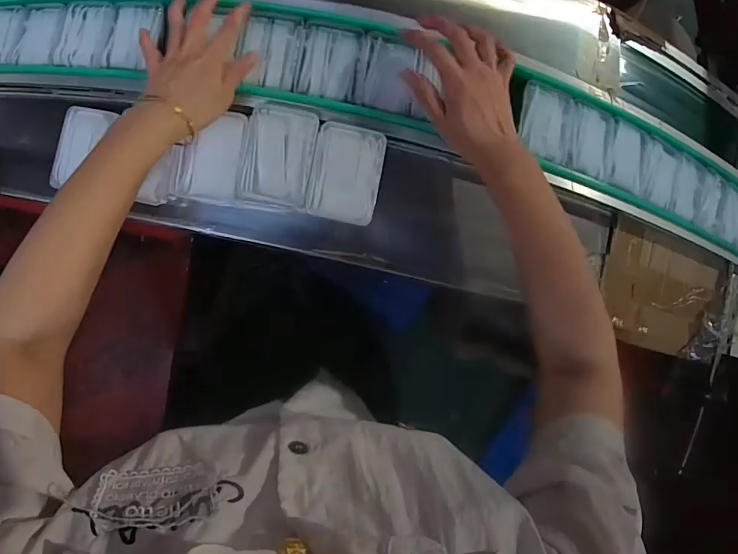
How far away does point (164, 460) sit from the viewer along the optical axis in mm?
234

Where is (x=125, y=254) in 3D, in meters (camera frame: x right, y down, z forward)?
(-0.271, -0.026, 0.466)

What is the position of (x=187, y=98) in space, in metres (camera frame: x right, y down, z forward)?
(-0.130, -0.136, 0.307)

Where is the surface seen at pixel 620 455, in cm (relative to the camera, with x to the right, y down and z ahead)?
(17.2, 11.0, 25.2)

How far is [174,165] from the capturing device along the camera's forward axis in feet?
1.249

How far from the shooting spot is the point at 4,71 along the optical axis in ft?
1.174

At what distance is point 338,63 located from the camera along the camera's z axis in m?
0.412

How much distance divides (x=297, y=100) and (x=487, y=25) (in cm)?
23.9

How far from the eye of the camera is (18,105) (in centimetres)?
37.9

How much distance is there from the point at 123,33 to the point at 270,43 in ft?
0.507

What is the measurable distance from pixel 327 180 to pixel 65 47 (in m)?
0.320

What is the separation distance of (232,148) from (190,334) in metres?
0.889

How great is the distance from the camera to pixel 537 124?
442mm

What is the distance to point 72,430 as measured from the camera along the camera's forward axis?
1.541ft

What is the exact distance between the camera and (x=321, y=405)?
448 mm

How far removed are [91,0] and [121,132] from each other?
23.2cm

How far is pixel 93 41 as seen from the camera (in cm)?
37.1
